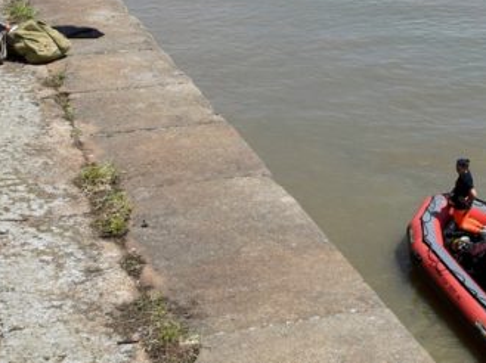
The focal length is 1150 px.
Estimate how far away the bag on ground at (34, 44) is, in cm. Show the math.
Endpoints: (5, 42), (70, 43)
True span: about 38.4 cm
Apparent span = sqrt((70 - 5)^2 + (43 - 42)^2) = 65 px
Distance from the camera = focal length * true span / apparent span = 1150 * 38.4 / 65 = 679.4 cm
